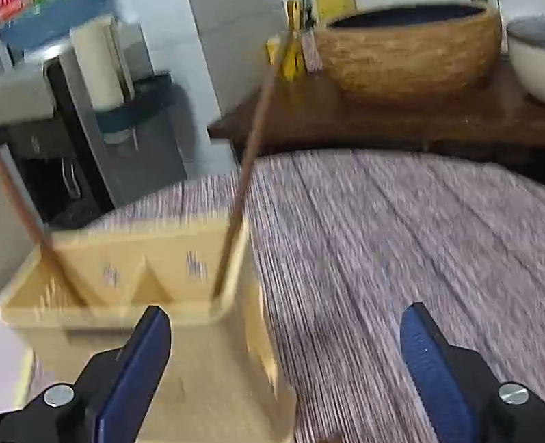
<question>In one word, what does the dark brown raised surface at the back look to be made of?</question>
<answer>Wood</answer>
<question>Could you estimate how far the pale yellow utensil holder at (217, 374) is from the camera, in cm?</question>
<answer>19.3 centimeters.</answer>
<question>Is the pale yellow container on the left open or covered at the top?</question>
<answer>It is open at the top.</answer>
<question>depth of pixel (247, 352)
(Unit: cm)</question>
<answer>19.2 centimeters.</answer>
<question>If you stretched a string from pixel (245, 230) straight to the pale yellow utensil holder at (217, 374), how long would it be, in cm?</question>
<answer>7.2 centimeters.</answer>
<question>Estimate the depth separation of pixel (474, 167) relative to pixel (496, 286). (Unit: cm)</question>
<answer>15.8 centimeters.</answer>
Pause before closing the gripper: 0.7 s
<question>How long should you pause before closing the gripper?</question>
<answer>0.7 s</answer>
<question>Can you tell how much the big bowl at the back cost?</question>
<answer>No, I can't tell its price from a photo.</answer>
